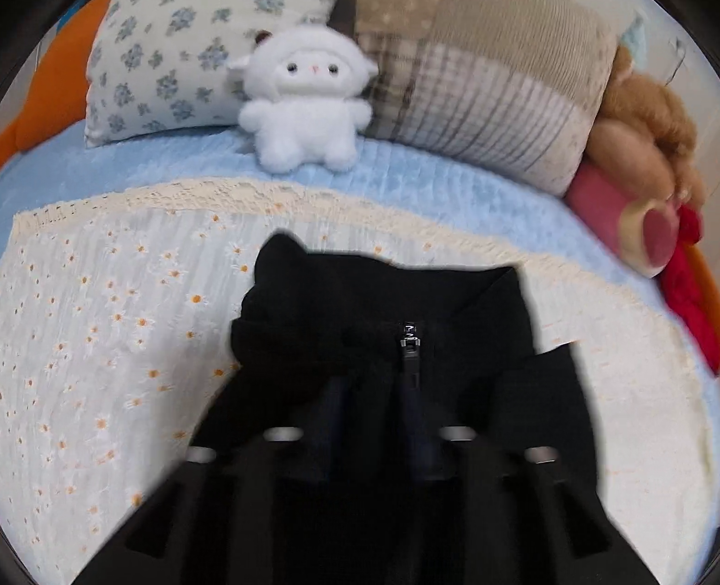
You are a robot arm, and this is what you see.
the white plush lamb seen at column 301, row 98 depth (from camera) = 0.214 m
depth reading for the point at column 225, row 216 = 0.187 m
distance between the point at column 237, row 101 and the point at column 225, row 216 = 0.172 m
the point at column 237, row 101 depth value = 0.243 m
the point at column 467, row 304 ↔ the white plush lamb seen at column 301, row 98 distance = 0.229 m
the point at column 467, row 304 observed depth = 0.171 m
